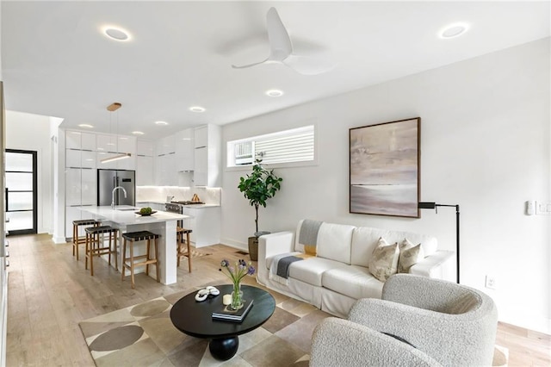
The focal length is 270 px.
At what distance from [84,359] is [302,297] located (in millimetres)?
2116

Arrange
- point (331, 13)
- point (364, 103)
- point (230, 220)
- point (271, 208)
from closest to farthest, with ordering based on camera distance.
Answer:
point (331, 13) → point (364, 103) → point (271, 208) → point (230, 220)

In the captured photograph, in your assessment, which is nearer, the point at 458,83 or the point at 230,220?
the point at 458,83

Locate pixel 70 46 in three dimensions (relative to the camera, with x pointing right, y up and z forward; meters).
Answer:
(-1.94, 1.29, 2.58)

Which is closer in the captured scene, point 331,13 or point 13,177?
point 331,13

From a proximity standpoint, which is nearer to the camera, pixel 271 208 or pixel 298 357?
pixel 298 357

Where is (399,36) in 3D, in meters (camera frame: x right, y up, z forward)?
(1.09, 1.30, 2.41)

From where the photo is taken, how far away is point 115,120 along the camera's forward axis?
5535 mm

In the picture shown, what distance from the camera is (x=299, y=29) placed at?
2.31 meters

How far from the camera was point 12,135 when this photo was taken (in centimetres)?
716

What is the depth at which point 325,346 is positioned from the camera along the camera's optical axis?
1.32m

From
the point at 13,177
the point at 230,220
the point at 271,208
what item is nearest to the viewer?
the point at 271,208

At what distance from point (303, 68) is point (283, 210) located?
277 cm

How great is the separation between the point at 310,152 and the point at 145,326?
321cm

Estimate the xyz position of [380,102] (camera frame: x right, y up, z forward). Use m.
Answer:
(1.37, 1.05, 3.56)

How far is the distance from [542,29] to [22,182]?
34.4ft

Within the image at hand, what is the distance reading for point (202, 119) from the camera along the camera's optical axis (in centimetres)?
551

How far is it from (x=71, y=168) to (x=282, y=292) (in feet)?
19.6

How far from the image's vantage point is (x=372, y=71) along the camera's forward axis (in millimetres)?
3188

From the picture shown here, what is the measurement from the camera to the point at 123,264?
3877 millimetres

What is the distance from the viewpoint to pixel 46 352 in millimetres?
2266

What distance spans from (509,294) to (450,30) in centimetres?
253

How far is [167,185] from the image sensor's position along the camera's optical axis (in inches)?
292
